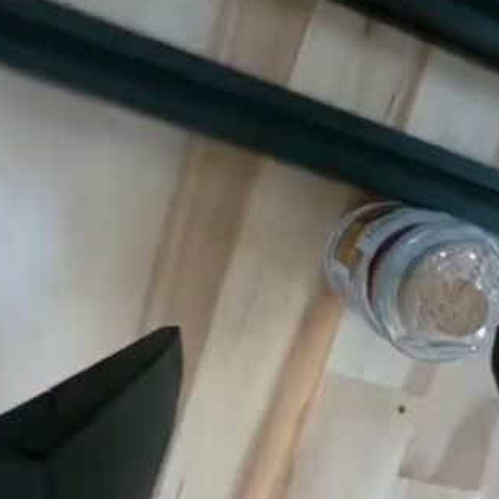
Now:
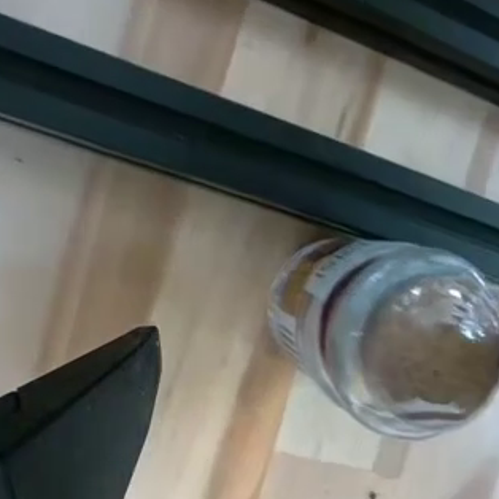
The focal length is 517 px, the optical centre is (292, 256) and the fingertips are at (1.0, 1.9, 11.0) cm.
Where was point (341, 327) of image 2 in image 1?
[384, 277]
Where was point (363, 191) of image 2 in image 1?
[406, 166]
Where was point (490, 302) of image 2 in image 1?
out of view
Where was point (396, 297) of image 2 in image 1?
[427, 258]
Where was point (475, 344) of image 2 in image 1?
[485, 294]
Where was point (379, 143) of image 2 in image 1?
[422, 121]
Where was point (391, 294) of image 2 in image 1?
[424, 255]
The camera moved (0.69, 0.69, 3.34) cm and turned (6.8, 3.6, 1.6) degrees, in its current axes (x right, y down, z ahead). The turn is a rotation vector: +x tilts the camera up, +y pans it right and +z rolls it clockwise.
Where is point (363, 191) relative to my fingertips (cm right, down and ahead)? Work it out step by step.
Same point in image 1: (406, 166)
Lens distortion: small
With the camera's turn undone = (406, 166) rotated by (-6.8, -3.6, -1.6) degrees = (369, 226)
Parallax in y = 226 − 191 = 35 px
Pixels from centre = 226 − 256 = -30 px
Depth = (focal length × move down − pixels from centre × move ahead) / parallax = (517 × 0.69 − (-30) × 3.34) / 35 = (356.73 − (-100.2)) / 35 = 456.93 / 35 = 13.1 cm
Right of the camera = (x − centre x) × depth / focal length = (363 − 292) × 13.1 / 517 = 1.8 cm
Down from the camera = (y − centre y) × depth / focal length = (191 − 256) × 13.1 / 517 = -1.6 cm
Offset = (right, down, depth) − fingertips = (1.8, -1.6, 13.1) − (1.0, 1.9, 11.0) = (0.8, -3.5, 2.1) cm
Between the fingers? no
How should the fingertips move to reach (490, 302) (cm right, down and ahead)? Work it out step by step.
Same point in image 1: out of view, so can't triangulate
Estimated depth ≈ 10.3 cm
Right of the camera = (x − centre x) × depth / focal length = (490 − 292) × 10.3 / 517 = 3.9 cm
Down from the camera = (y − centre y) × depth / focal length = (302 − 256) × 10.3 / 517 = 0.9 cm
Offset = (right, down, depth) − fingertips = (3.9, 0.9, 10.3) − (1.0, 1.9, 11.0) = (2.9, -1.0, -0.7) cm
Between the fingers? maybe
